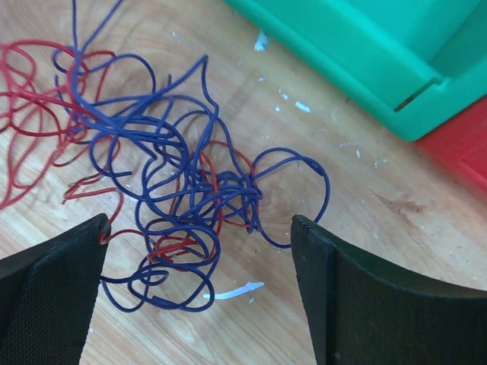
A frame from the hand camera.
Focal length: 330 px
If the gripper stays perfectly still, does the small white scrap at column 258, row 47 have to move to the right to line up with it? (yes/no) Answer: no
With fingertips that can travel 8.5 centimeters in a straight line, would the gripper manage to reach the green plastic bin at column 415, row 56? (yes/no) Answer: no
